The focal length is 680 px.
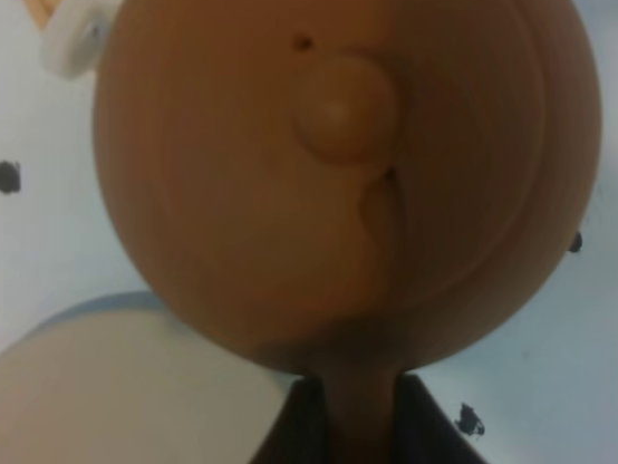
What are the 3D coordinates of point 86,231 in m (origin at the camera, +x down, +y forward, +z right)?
(0.000, 0.222, -0.071)

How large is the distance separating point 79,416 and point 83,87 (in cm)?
10.3

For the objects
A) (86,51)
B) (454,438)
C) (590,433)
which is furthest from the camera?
(590,433)

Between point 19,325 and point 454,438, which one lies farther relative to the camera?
point 19,325

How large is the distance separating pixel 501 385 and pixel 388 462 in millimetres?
143

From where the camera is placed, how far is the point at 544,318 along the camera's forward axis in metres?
0.240

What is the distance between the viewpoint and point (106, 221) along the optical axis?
22.3 centimetres

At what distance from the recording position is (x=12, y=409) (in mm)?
201

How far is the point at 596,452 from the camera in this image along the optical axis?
24.1 cm

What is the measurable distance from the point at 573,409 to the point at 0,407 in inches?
7.39

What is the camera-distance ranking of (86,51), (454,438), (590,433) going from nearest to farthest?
(454,438)
(86,51)
(590,433)

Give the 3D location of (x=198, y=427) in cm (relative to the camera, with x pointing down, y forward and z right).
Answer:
(5.9, 20.8, -3.4)

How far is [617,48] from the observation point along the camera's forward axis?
24.7 centimetres

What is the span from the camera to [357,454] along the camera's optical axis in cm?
10.5

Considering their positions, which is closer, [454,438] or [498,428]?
[454,438]

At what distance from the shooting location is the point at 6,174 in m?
0.220

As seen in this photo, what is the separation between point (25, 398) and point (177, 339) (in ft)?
0.150

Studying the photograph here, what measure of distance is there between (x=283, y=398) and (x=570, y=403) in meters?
0.105

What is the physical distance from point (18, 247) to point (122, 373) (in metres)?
0.054

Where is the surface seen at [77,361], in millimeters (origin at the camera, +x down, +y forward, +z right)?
(38, 204, -68)

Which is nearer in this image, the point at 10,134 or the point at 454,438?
the point at 454,438

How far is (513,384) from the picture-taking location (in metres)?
0.238

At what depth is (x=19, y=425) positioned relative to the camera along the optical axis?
0.201m
